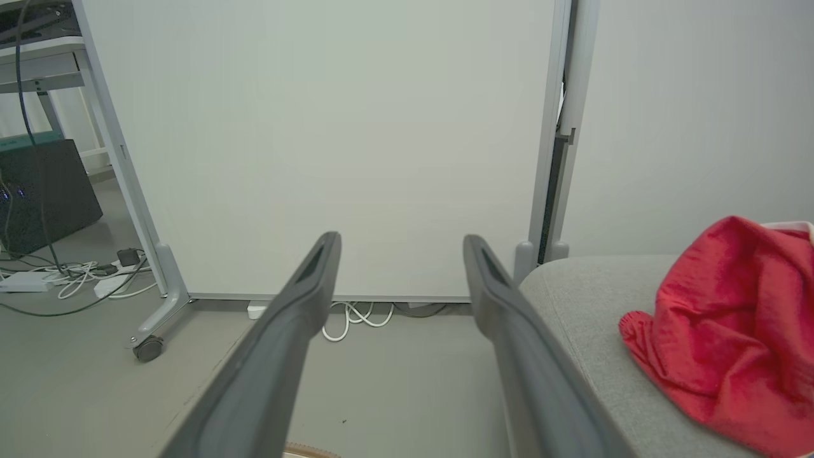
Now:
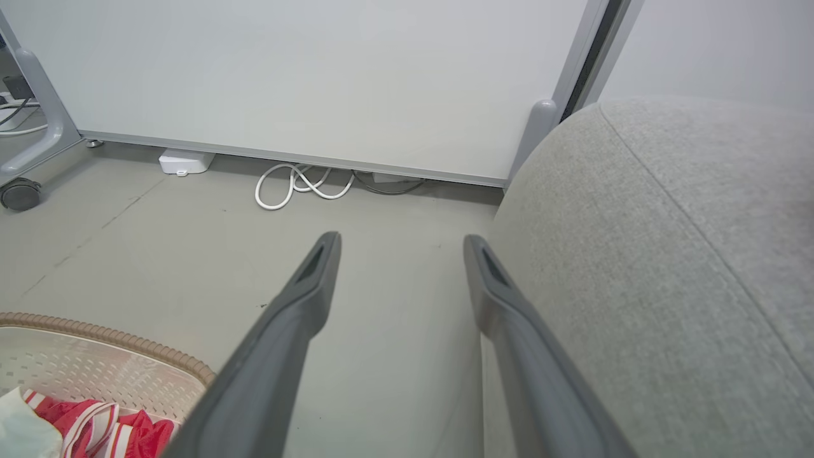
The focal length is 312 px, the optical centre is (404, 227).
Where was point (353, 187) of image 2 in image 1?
[394, 314]
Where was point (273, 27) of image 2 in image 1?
[338, 220]
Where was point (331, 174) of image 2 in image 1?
[375, 306]
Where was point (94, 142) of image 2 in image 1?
[193, 299]
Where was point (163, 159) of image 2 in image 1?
[250, 308]
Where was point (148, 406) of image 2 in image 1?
out of view
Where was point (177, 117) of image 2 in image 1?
[265, 279]
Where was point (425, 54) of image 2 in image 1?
[437, 224]
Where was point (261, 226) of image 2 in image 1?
[329, 356]
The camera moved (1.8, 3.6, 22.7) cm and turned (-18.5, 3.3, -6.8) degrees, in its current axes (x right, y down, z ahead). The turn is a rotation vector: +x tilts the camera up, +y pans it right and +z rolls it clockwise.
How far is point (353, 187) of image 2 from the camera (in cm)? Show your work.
Same point in image 1: (394, 314)
Lens distortion: small
Without the rotation = (394, 314) rotated by (18.5, -3.3, 6.8) degrees = (372, 209)
Shift in y = 209 - 187 = 22 px
Pixels from centre = 209 - 227 = -18 px
Depth = (focal length * move down - pixels from centre * move ahead) / shift = (312 * 3.6 - (-18) * 22.7) / 22 = (1123.2 - (-408.6)) / 22 = 1531.8 / 22 = 69.6 cm
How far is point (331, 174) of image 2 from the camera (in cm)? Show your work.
Same point in image 1: (375, 306)
Lens distortion: small
Without the rotation = (375, 306) rotated by (18.5, -3.3, 6.8) degrees = (355, 199)
Shift in y = 199 - 174 = 25 px
Pixels from centre = 199 - 227 = -28 px
Depth = (focal length * move down - pixels from centre * move ahead) / shift = (312 * 3.6 - (-28) * 22.7) / 25 = (1123.2 - (-635.6)) / 25 = 1758.8 / 25 = 70.4 cm
